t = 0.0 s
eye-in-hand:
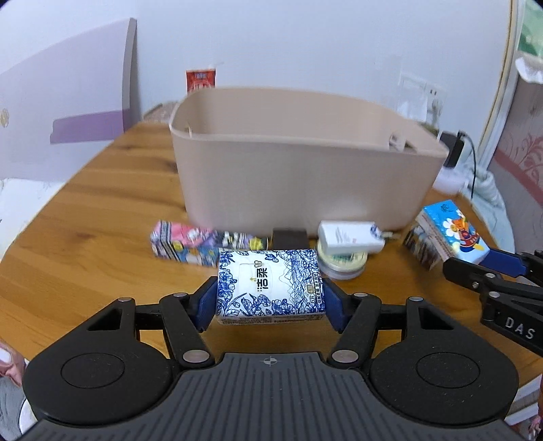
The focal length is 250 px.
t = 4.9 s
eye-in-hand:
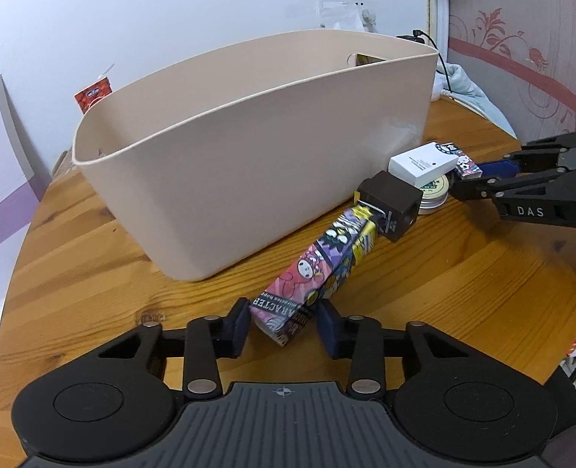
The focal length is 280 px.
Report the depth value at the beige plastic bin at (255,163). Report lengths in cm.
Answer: It's roughly 14.1 cm from the lens.
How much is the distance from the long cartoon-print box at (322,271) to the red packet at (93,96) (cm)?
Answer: 40.0 cm or so.
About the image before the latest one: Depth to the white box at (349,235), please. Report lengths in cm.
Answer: 23.1 cm.
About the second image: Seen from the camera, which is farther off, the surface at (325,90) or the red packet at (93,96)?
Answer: The red packet at (93,96) is more distant.
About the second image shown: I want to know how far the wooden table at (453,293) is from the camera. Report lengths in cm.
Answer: Roughly 16.3 cm from the viewpoint.
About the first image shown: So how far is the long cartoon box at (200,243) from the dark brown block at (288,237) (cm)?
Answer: That's roughly 8.1 cm.
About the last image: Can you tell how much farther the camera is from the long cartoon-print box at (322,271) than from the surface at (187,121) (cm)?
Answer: Estimated 4.9 cm.
